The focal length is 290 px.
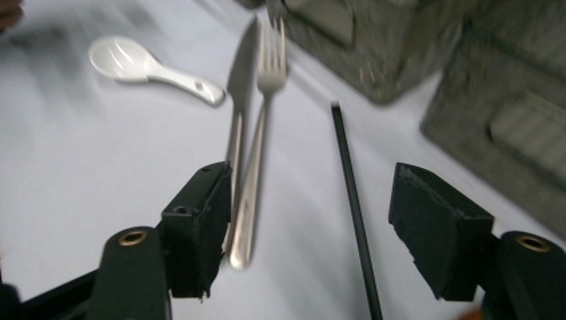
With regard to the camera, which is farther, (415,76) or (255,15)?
(255,15)

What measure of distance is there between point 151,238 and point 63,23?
1.277 feet

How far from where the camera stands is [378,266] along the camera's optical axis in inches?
5.95

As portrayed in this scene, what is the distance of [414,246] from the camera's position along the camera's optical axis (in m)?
0.086

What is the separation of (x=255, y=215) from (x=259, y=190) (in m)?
0.017

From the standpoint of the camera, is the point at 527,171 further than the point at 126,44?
No

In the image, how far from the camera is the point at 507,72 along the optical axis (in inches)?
4.86

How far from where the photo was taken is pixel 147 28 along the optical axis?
0.996 ft

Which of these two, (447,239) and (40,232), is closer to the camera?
(447,239)

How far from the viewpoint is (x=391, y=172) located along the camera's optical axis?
179mm

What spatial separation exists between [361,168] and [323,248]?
0.184 ft

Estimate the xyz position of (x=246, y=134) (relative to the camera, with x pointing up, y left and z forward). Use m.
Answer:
(0.019, 0.026, 0.208)

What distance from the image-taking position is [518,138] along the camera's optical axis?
0.135 meters

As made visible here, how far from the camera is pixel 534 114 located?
0.124 metres

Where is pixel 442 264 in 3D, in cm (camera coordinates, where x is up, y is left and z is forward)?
(-2.6, -4.0, 7.2)

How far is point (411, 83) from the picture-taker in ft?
0.666

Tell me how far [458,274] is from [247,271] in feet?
0.373
